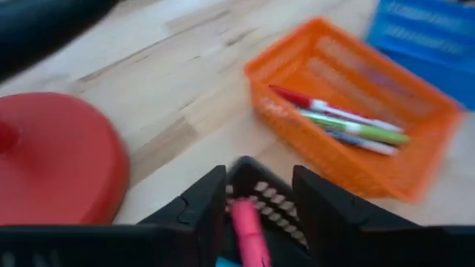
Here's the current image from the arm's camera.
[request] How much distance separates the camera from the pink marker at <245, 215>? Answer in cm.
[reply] 16.0 centimeters
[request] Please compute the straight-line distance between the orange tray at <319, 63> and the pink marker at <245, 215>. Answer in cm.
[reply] 18.2 centimeters
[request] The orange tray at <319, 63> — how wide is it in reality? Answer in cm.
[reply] 15.3 centimeters
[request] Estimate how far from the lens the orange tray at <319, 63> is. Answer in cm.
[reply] 25.7 centimeters
